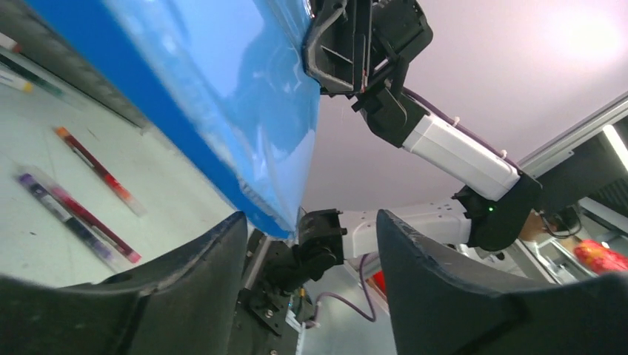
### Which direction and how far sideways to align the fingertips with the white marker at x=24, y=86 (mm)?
Best guess: 343 mm left.

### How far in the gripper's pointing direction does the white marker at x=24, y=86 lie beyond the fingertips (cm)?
Still 24.2 cm.

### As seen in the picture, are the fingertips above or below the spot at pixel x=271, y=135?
The fingertips appear below the spot at pixel x=271, y=135 in the picture.

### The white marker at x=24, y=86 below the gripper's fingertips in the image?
No.

